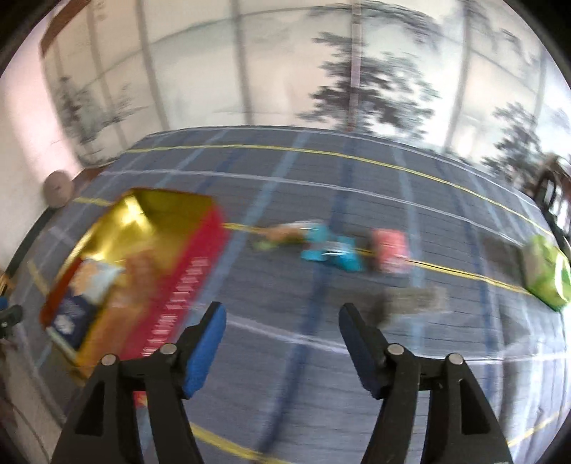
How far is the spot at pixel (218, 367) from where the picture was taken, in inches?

approx. 6.3 inches

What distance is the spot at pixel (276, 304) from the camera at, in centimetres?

approx. 19.6 centimetres

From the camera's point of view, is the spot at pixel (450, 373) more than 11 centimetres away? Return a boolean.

false

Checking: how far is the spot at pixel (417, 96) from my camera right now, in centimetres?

approx. 61.3 centimetres

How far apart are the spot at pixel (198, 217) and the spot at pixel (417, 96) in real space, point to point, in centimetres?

approx. 95.1 centimetres

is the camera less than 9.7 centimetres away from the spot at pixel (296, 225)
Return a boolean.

false

